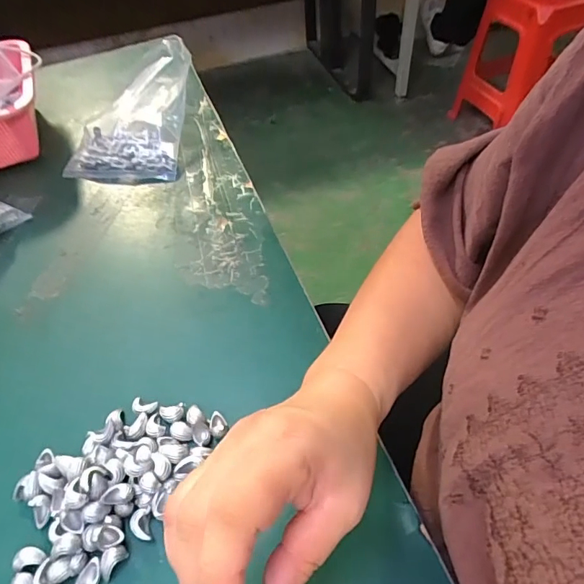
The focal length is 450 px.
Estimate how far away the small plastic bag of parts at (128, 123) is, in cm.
55.7
